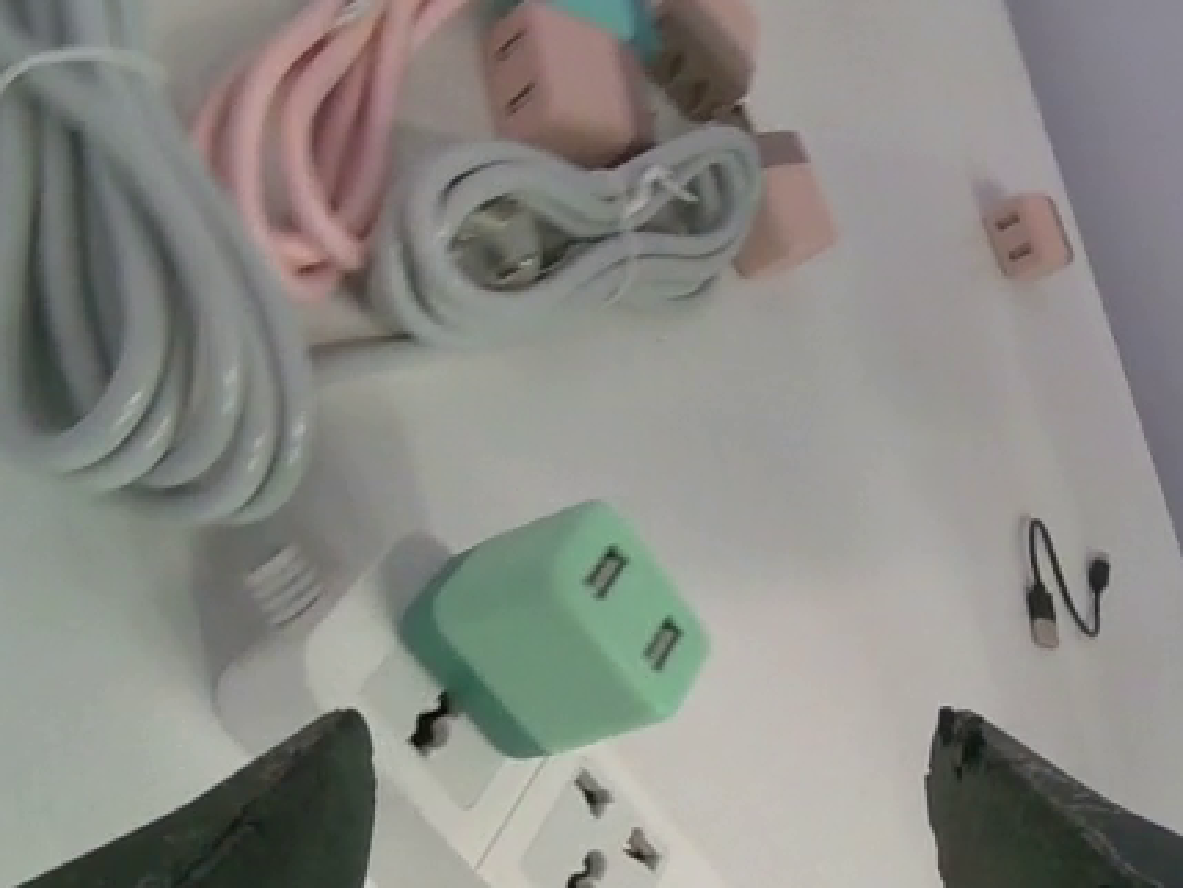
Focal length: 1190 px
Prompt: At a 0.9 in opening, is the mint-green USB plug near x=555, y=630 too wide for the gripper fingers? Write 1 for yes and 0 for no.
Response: 1

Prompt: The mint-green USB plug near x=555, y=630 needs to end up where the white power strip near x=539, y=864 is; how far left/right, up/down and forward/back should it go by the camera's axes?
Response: Left by 0.3 in, down by 1.9 in, forward by 1.3 in

